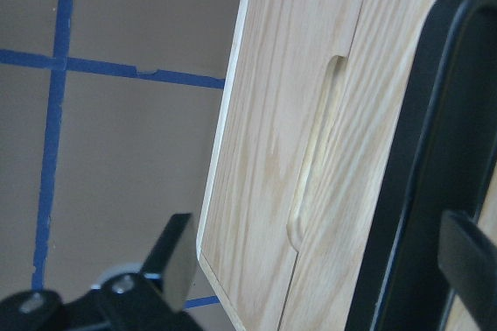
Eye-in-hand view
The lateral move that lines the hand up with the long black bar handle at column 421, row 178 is 0.033m to the right.
